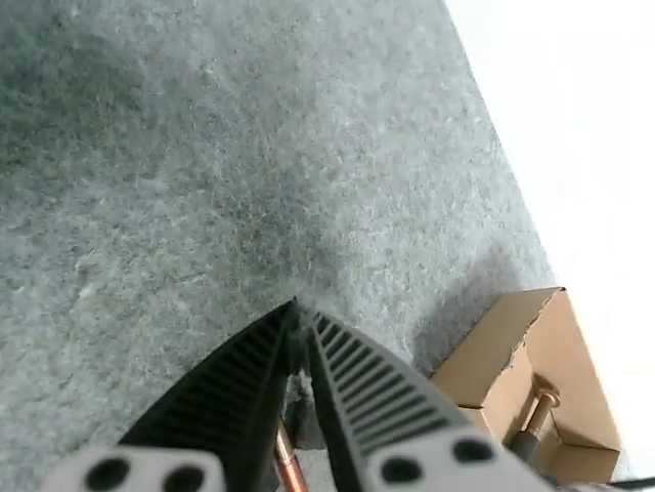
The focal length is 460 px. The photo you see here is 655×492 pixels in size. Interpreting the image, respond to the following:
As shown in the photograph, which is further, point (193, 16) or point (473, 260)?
point (473, 260)

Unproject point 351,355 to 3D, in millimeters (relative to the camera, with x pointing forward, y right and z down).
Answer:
(109, 6, 26)

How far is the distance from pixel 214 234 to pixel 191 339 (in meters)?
0.052

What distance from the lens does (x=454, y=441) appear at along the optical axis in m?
0.078

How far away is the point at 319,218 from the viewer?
0.897 feet

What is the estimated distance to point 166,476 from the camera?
71 mm

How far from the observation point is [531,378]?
413 mm

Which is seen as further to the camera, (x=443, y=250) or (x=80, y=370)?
(x=443, y=250)

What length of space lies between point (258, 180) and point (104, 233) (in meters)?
0.084

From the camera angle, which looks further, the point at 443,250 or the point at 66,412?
the point at 443,250

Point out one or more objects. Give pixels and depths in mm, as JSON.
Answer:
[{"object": "dark sleeve", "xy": [304, 418], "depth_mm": 224}, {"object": "copper bolt", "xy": [289, 464], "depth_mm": 224}]

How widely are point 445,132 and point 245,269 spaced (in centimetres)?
22.6

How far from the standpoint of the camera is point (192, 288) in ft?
0.710

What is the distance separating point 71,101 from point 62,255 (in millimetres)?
65

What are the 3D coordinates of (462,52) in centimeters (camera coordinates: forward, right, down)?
(42.7, 12.4, -17.7)

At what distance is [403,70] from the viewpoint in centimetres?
35.5

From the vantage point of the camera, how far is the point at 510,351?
309mm

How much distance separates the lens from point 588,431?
401 mm
